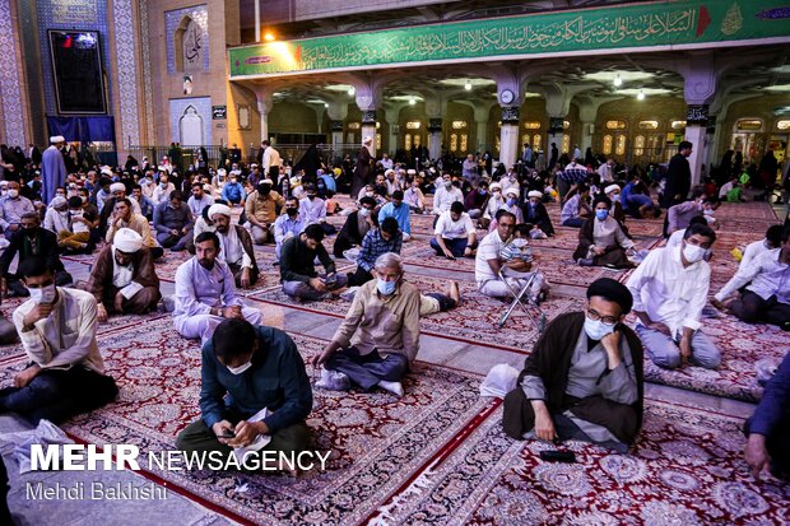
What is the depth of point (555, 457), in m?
2.252
